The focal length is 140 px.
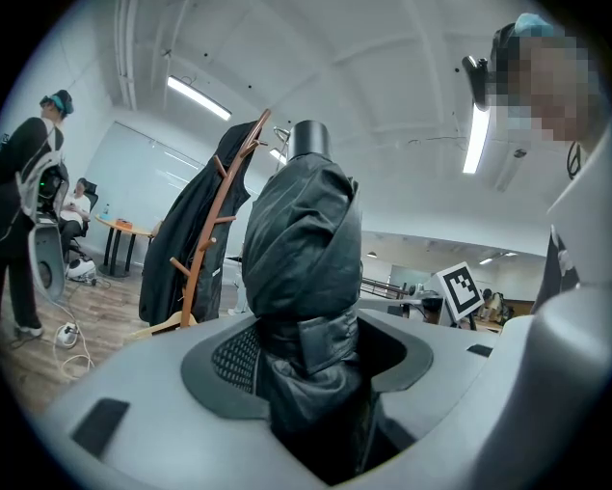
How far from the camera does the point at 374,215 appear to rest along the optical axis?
3.31 m

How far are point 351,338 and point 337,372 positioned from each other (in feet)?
0.08

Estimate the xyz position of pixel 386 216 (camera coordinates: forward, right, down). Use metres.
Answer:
(3.120, 1.894, -0.664)

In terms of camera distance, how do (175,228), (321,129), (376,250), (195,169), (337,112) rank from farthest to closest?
(376,250) → (195,169) → (337,112) → (175,228) → (321,129)

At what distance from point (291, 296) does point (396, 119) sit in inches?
128.32

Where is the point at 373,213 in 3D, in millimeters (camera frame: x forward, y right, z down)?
(3320, 1643, -763)

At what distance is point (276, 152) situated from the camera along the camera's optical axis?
8.460ft

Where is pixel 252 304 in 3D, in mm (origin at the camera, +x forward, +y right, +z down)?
(92, -37, 40)

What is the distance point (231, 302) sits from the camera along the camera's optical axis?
244.9 cm

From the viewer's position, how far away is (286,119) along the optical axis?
8.481 feet

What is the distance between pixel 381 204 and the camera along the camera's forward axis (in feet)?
10.60

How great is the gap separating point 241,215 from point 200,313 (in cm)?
345.2

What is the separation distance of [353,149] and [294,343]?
150.67 inches

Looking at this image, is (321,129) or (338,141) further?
(338,141)

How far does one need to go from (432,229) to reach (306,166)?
3.62 m

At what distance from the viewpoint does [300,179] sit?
9.5 cm

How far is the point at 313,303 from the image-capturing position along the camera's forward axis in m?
0.08

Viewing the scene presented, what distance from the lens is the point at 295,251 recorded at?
8.3 cm

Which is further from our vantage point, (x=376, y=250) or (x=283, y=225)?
(x=376, y=250)

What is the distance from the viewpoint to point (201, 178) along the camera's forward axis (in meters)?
0.50

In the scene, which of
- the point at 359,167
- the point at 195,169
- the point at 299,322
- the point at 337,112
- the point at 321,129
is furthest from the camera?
the point at 359,167

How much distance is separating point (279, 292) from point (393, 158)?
3693mm

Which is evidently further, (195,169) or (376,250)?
(376,250)
